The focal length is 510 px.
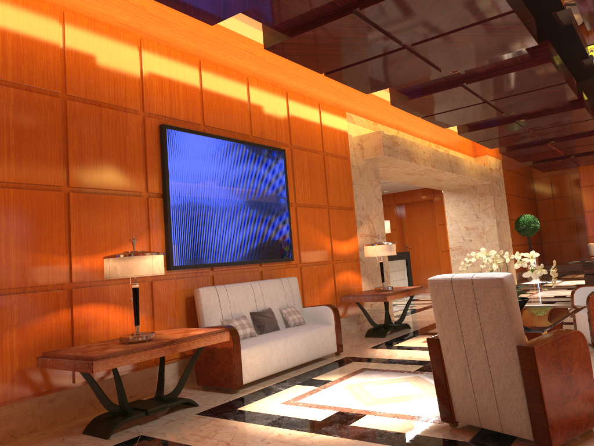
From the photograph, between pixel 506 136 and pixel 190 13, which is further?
pixel 506 136

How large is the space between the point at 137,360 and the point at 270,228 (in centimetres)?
289

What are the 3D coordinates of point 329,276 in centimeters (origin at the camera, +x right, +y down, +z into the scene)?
(46, 104, 727)

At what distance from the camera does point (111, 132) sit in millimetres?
4697

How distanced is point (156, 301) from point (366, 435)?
2459 millimetres

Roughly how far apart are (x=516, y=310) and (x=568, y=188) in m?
17.9

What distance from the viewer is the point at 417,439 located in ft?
10.1

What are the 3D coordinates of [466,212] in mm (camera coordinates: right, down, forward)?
(4544, 279, 13767)

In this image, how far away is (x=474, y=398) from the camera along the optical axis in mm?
3053

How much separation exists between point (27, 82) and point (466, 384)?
393cm

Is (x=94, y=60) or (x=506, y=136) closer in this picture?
(x=94, y=60)

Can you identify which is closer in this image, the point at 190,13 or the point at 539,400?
the point at 539,400

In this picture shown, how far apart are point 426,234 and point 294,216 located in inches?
404

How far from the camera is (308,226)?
23.0ft

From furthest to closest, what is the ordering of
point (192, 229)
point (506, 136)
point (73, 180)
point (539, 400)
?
point (506, 136) → point (192, 229) → point (73, 180) → point (539, 400)

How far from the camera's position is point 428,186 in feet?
42.8

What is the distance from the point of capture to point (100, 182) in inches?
179

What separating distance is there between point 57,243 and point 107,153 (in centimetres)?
94

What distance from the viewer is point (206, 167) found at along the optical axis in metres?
5.54

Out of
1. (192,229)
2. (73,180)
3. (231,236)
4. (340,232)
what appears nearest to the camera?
(73,180)

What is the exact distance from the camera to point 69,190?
4.32 meters

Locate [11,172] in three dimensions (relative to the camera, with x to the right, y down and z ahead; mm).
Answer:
(-2184, -227, 3937)

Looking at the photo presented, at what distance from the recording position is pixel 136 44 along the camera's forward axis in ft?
16.6
